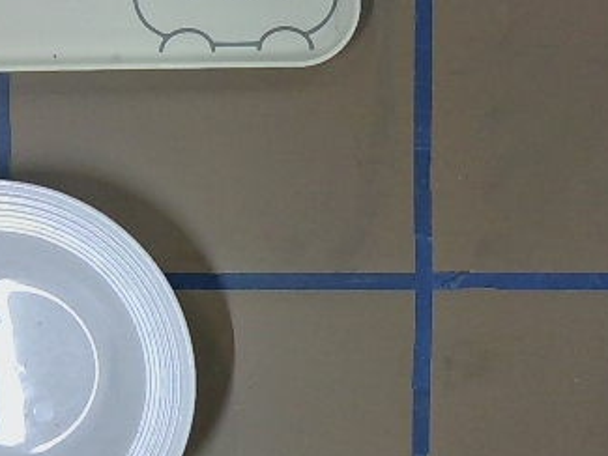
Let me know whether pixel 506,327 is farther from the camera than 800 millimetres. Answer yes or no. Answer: no
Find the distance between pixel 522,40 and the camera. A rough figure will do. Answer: around 486 millimetres
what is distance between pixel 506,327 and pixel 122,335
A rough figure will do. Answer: around 219 millimetres
